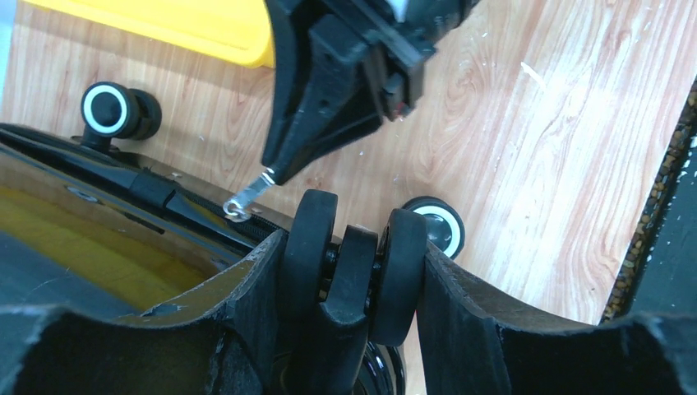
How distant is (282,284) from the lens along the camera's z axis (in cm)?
12.4

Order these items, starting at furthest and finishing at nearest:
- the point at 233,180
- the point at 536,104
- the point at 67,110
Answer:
the point at 67,110, the point at 233,180, the point at 536,104

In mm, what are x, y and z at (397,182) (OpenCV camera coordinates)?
(39, -17, 328)

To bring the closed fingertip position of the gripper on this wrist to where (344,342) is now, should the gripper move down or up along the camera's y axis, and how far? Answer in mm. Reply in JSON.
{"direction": "down", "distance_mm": 30}

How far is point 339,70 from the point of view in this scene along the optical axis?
5.59 inches

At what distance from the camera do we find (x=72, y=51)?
16.10 inches

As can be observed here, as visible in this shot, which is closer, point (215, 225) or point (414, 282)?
point (414, 282)

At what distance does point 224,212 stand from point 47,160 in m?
0.124

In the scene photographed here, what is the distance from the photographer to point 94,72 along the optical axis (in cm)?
40.3

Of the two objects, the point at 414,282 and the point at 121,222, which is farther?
the point at 121,222

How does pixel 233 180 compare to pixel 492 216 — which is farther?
pixel 233 180

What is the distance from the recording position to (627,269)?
28.7cm

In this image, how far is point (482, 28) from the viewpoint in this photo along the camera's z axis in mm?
304

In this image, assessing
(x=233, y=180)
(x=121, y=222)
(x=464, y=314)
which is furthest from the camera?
(x=233, y=180)

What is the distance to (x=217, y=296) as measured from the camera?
0.084m

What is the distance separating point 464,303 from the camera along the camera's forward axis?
0.084 m

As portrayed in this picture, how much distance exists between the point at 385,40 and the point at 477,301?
0.333 feet

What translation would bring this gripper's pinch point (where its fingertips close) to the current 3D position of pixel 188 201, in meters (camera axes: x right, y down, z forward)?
(-0.106, -0.017, 0.078)

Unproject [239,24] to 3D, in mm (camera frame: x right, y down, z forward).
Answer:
(-117, -179, 358)

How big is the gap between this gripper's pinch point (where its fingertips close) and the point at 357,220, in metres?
0.190

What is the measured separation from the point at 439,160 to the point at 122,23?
31.6 centimetres

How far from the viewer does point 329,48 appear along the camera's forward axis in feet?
0.444

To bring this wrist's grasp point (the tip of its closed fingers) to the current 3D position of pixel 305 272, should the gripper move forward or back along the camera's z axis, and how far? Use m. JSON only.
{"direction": "back", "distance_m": 0.027}

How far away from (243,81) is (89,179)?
0.596ft

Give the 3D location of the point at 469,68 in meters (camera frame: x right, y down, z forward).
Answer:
(0.100, -0.115, 0.308)

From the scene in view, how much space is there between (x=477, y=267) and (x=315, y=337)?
23.0 centimetres

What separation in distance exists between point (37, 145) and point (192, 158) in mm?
150
